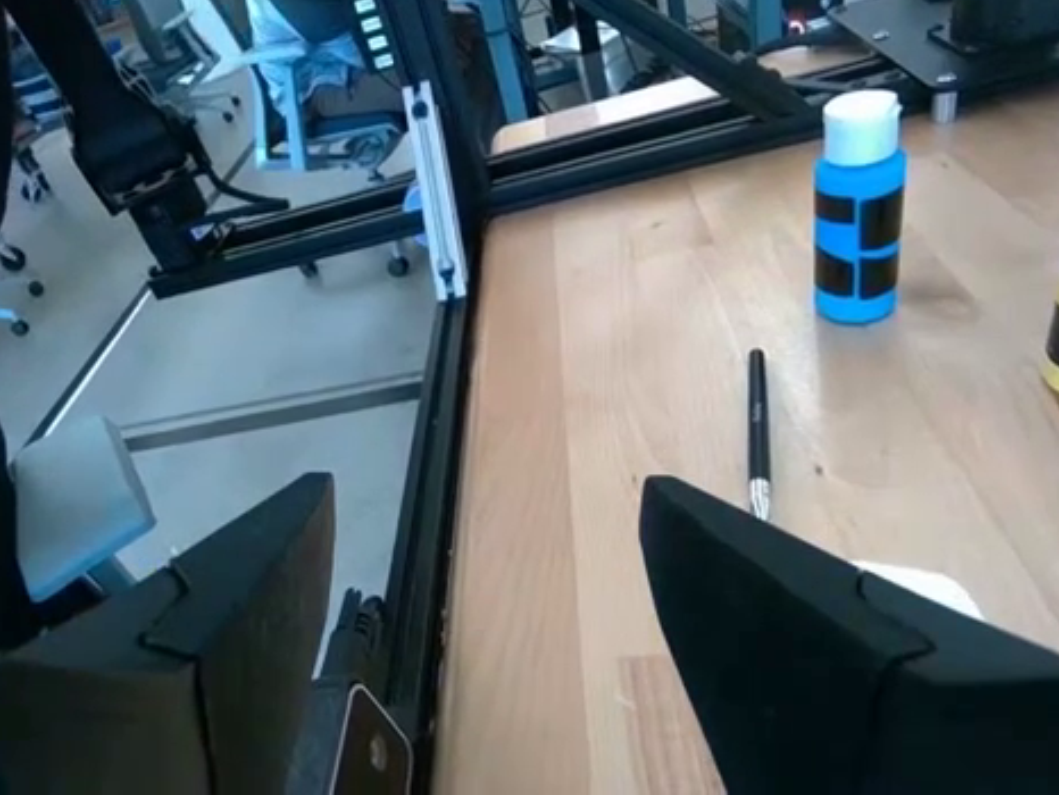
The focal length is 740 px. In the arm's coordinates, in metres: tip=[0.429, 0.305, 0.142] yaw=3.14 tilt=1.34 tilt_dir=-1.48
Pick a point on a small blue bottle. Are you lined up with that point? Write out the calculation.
Small blue bottle: pixel (857, 210)
Going straight down, the gripper lands: below the picture
Error right in the picture ≈ 0.146 m
Error up in the picture ≈ 0.214 m
Picture right, in the arm's axes = (cos(yaw), sin(yaw)) = (cos(3.14), sin(3.14)) = (-1.000, 0.002)
Picture up, in the arm's axes = (-sin(yaw), cos(yaw)) = (-0.002, -1.000)
Move = error right · picture right + error up · picture up = 0.146 · (-1.000, 0.002) + 0.214 · (-0.002, -1.000) = (-0.146, -0.214) m
New position = tip + move = (0.429, 0.305) + (-0.146, -0.214) = (0.283, 0.091) m
Length of the move = √((-0.146)² + (-0.214)²) = 0.259 m
Lined up (within 0.02 m)? 0.259 ≥ 0.02, so no
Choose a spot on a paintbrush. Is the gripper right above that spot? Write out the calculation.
Paintbrush: pixel (755, 432)
Going straight down, the gripper lands: below the picture
Error right in the picture ≈ 0.079 m
Error up in the picture ≈ 0.156 m
Picture right, in the arm's axes = (cos(yaw), sin(yaw)) = (cos(3.14), sin(3.14)) = (-1.000, 0.002)
Picture up, in the arm's axes = (-sin(yaw), cos(yaw)) = (-0.002, -1.000)
Move = error right · picture right + error up · picture up = 0.079 · (-1.000, 0.002) + 0.156 · (-0.002, -1.000) = (-0.079, -0.156) m
New position = tip + move = (0.429, 0.305) + (-0.079, -0.156) = (0.350, 0.149) m
Length of the move = √((-0.079)² + (-0.156)²) = 0.175 m
Lined up (within 0.02 m)? 0.175 ≥ 0.02, so no
